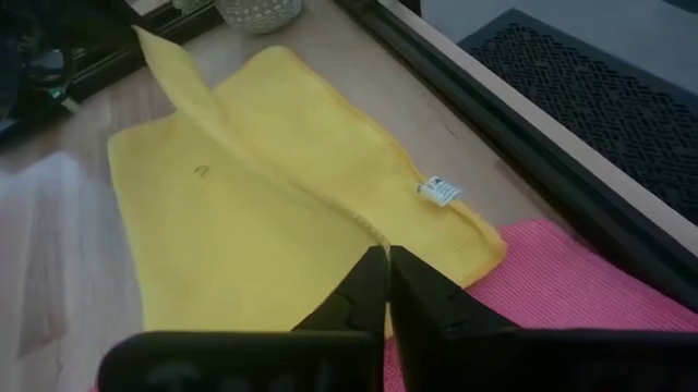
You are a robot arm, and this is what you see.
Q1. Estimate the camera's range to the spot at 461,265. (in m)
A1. 0.191 m or so.

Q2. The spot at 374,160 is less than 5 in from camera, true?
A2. No

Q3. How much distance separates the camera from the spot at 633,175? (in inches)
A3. It's roughly 18.4 in from the lens.

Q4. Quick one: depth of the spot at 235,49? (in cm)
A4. Approximately 38.2 cm.

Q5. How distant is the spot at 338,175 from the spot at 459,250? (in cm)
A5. They're about 10.2 cm apart.

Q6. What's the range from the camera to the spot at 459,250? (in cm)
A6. It's 19.6 cm away.

